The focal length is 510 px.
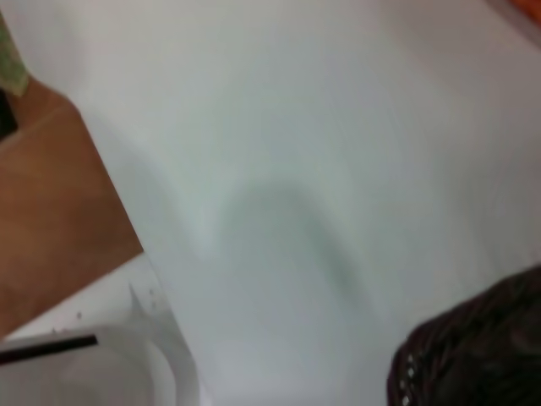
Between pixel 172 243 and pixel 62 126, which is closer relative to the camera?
pixel 172 243

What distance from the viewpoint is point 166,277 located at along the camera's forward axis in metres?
0.338

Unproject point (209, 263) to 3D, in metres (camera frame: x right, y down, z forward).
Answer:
(-0.044, 0.038, 0.332)

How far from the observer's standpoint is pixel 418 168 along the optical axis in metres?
0.307

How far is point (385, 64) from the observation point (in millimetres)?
323

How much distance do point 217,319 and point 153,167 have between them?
0.367ft

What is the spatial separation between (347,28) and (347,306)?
6.98 inches

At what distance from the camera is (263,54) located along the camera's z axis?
34.4 centimetres

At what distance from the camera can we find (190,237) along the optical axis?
0.338 metres

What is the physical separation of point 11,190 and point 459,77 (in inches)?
49.03

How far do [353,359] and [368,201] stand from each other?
9.3 cm

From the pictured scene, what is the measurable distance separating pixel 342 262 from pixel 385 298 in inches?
1.26

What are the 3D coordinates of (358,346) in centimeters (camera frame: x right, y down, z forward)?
(4.9, 8.4, 30.2)

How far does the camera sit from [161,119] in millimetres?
355

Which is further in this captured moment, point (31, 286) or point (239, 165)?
point (31, 286)

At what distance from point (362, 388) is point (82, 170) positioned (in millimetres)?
1102

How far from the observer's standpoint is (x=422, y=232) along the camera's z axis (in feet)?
0.987

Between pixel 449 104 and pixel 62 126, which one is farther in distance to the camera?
pixel 62 126

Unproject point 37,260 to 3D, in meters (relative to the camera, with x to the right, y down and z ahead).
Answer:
(-0.584, 0.137, 1.265)

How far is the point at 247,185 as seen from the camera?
1.091 feet

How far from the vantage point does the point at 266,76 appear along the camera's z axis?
340 mm
